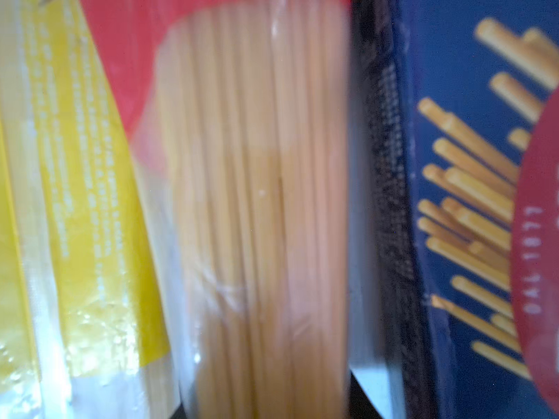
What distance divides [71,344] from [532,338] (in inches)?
5.59

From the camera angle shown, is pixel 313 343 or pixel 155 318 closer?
pixel 313 343

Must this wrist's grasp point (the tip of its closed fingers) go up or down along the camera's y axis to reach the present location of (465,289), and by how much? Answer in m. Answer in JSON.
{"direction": "up", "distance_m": 0.030}

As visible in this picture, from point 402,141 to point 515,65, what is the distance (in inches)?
0.99

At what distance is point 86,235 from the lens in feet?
0.27

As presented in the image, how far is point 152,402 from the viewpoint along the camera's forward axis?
9.6cm

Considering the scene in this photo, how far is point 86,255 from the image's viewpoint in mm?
82

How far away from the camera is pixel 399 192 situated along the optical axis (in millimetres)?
67

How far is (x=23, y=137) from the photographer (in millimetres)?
75

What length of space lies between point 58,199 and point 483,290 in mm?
132

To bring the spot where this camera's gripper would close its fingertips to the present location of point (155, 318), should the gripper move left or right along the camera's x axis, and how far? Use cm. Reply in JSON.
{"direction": "left", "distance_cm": 4.6}

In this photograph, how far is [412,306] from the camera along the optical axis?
0.07 meters

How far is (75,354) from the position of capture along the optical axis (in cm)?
8.4

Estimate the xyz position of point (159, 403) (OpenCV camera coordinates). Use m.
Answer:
(-0.051, 0.077, 0.098)

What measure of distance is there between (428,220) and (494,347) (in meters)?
0.04

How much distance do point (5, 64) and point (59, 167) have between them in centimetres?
3.4

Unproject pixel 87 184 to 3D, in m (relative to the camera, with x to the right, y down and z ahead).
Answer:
(-0.067, -0.008, 0.079)

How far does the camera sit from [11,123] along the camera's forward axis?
2.92 inches

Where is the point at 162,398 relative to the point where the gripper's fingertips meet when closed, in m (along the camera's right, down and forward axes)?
(-0.045, 0.026, 0.004)

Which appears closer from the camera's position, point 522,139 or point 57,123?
point 522,139

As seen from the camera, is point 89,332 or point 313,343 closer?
point 313,343

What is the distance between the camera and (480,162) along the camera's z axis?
58 mm

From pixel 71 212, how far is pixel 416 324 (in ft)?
0.39

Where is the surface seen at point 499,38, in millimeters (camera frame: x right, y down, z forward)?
(48, -35, 53)

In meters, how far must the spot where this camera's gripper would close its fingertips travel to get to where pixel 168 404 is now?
0.05
